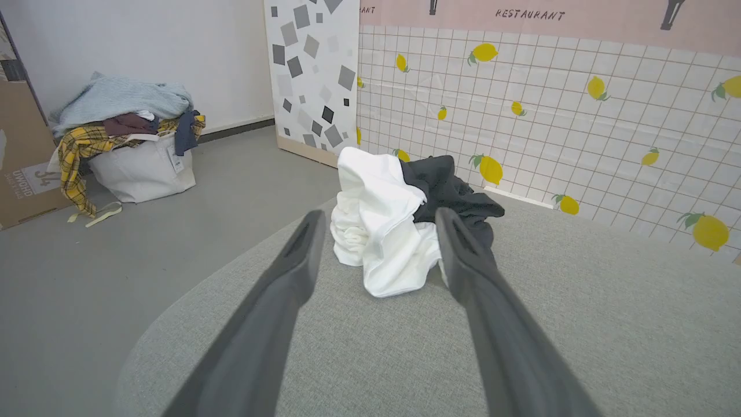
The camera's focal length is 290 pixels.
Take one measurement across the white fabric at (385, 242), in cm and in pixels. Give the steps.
Physical span ≈ 16.3 cm
Edges: (369, 153), (395, 294)
Span in pixels = √((395 - 369)² + (294 - 153)²) = 143 px
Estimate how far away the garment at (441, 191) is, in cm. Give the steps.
Physical span ≈ 12.9 cm
Edges: (403, 177), (503, 215)
Span in pixels = √((503 - 403)² + (215 - 177)²) = 107 px
Distance from the camera = focal length × physical span / span in pixels = 290 × 12.9 / 107 = 35.0 cm
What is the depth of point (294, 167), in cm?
148.2
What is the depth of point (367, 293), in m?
0.295
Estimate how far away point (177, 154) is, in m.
1.142
